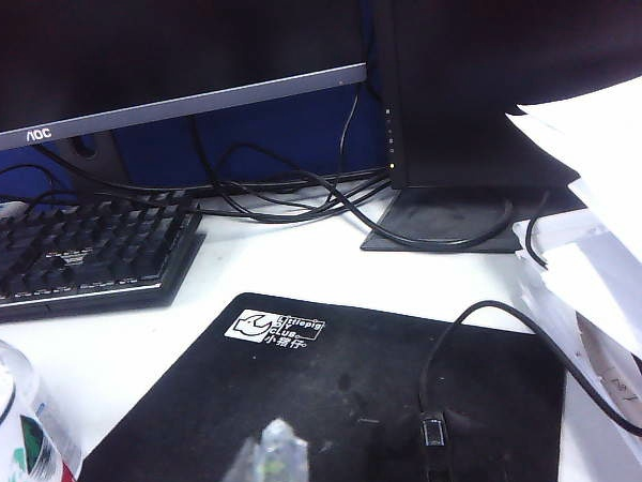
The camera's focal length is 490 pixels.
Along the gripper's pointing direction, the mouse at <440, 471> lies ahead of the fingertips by 0.068 metres.
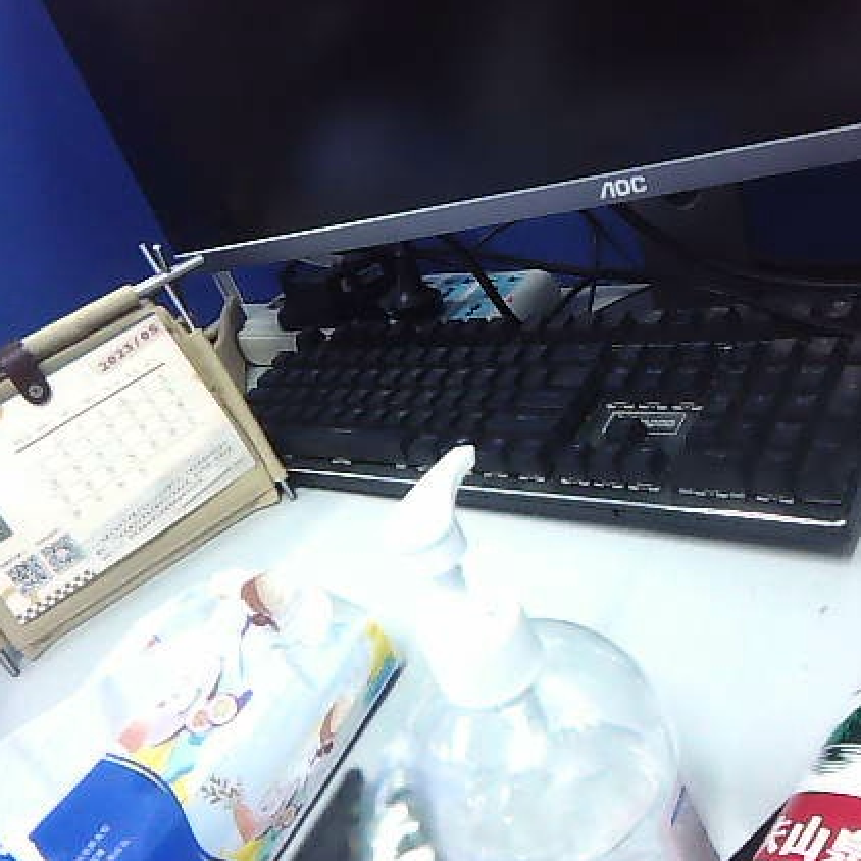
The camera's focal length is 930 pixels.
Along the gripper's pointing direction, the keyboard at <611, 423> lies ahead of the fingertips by 0.347 metres.
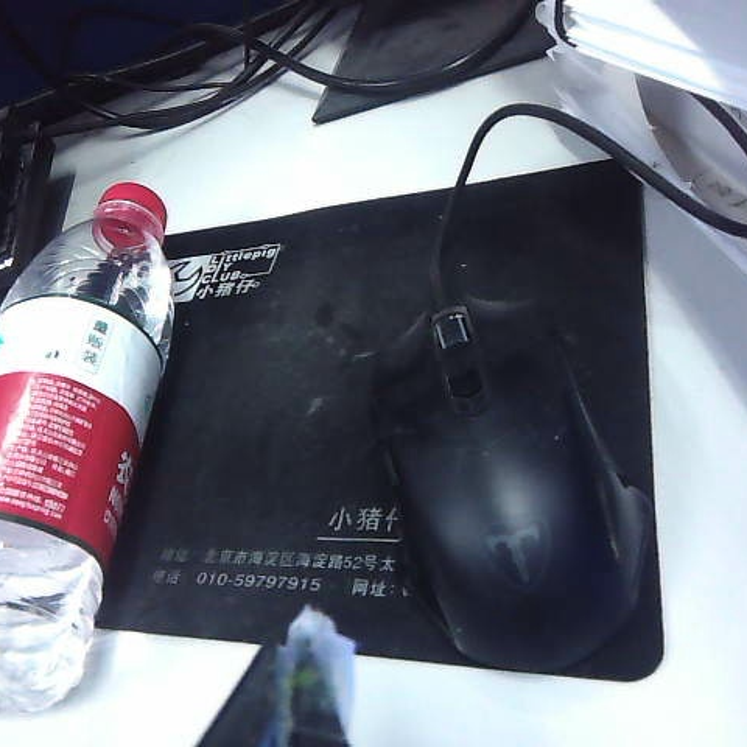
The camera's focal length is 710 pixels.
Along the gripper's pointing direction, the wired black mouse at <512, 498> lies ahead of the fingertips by 0.068 metres.
